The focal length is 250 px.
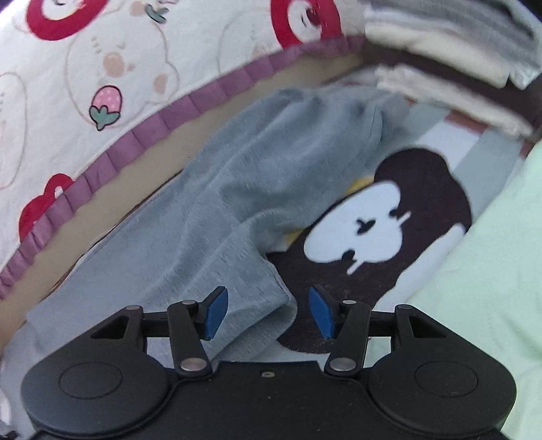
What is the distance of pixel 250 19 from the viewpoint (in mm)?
328

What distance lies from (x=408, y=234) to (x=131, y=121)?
1.422 ft

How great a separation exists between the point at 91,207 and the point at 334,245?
0.43 m

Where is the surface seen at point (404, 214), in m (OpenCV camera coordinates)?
(0.135, -0.017, 0.217)

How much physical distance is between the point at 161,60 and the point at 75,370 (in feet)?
1.45

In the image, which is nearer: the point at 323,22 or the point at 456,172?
the point at 456,172

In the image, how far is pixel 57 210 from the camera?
36.5 centimetres

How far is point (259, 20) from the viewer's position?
0.33 meters

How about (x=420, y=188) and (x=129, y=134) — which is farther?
(x=129, y=134)

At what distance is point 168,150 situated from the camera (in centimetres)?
41.6

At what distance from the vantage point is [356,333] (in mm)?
69

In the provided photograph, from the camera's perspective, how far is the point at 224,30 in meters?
0.33

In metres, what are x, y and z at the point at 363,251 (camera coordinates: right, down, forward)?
(0.089, 0.017, 0.214)

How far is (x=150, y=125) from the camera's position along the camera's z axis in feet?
1.24

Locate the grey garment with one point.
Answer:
[236, 202]

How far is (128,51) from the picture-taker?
290 mm

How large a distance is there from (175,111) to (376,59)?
17.22 inches

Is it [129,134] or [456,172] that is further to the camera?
[129,134]
